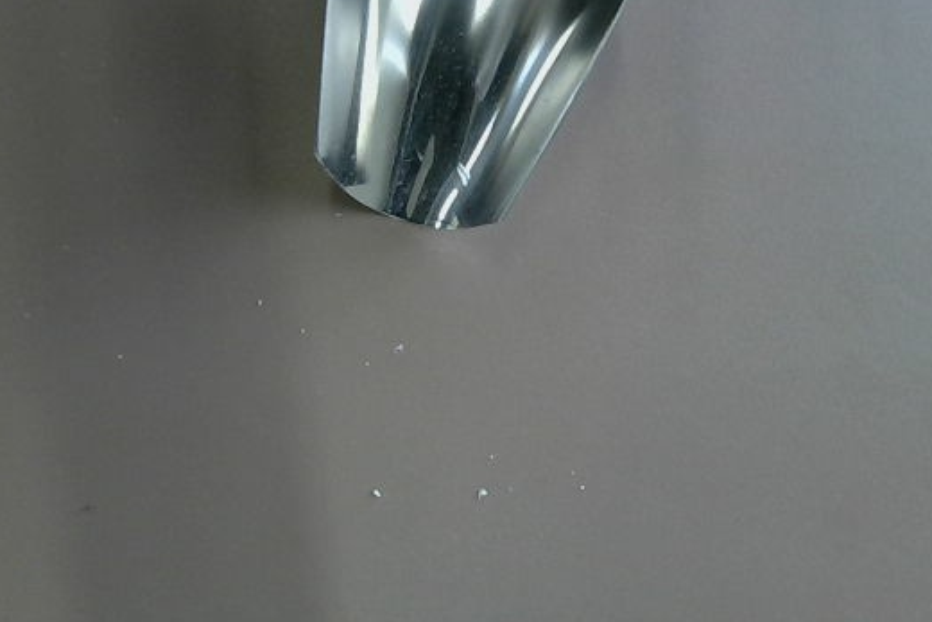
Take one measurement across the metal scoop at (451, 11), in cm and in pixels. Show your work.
Actual size ≈ 9.3 cm
Opposite edges: (329, 1), (609, 26)
Size in the image = sqrt((609 - 329)^2 + (26 - 1)^2) = 281 px
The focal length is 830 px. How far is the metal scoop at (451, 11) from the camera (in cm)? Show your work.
Depth = focal length * actual size / size in the image = 830 * 9.3 / 281 = 27.5 cm
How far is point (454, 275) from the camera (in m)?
0.31
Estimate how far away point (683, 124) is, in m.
0.31
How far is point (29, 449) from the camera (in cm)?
30.3
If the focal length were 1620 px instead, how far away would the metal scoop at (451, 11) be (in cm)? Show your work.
Depth = focal length * actual size / size in the image = 1620 * 9.3 / 281 = 53.6 cm
